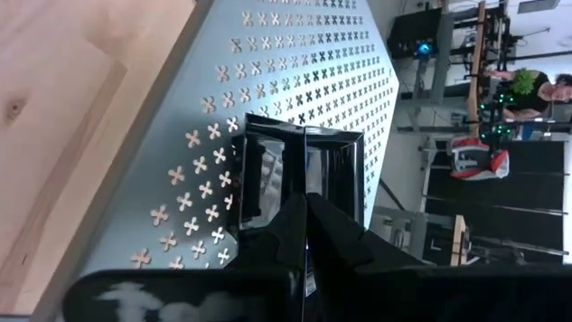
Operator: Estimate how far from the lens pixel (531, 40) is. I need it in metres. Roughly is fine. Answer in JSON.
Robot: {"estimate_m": 3.24}
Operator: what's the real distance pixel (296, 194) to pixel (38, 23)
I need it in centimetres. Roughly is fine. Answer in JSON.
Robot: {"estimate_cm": 22}
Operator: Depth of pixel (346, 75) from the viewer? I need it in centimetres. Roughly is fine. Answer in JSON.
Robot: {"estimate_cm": 22}
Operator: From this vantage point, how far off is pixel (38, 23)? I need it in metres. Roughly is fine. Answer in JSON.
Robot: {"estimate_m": 0.19}
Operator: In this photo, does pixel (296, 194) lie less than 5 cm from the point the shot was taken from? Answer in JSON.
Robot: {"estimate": false}
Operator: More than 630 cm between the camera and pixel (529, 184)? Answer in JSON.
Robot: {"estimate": false}
